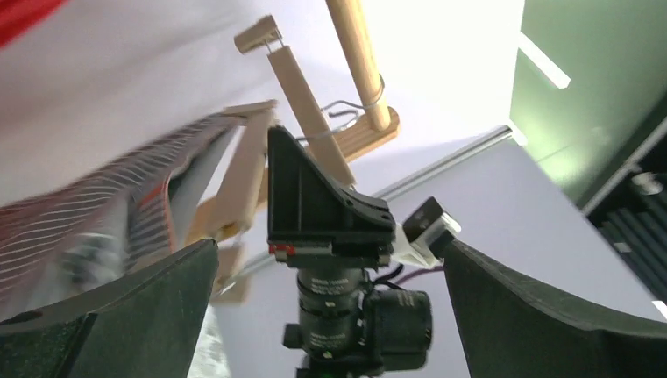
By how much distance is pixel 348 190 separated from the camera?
31.3 cm

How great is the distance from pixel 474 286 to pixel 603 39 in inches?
96.40

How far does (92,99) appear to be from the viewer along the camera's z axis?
0.50 meters

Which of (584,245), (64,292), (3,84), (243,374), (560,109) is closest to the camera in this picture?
(64,292)

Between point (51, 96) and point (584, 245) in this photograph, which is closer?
point (51, 96)

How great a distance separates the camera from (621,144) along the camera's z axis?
2.79 meters

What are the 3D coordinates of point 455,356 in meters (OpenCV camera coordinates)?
(0.283, 0.389, 0.859)

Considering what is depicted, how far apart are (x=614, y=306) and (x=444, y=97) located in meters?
0.58

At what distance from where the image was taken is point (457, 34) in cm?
70.6

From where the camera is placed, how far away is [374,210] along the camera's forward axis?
30.5 centimetres

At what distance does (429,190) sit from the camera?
1.03 metres

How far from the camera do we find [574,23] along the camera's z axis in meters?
1.85

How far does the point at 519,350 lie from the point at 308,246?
0.674 ft

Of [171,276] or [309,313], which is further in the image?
[309,313]

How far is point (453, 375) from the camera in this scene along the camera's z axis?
84.2 centimetres

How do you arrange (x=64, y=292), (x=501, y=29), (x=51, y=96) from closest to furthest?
(x=64, y=292) < (x=51, y=96) < (x=501, y=29)

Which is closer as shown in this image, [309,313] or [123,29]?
[309,313]

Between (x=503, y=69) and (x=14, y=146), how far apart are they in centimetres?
92.7

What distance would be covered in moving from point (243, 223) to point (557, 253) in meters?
0.88

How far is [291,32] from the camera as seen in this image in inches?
21.80

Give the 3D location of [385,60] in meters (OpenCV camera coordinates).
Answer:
(0.094, -0.232, 0.683)

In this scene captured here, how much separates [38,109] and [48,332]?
544 millimetres

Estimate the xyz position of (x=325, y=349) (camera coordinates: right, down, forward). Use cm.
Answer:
(-0.7, 14.3, 33.1)
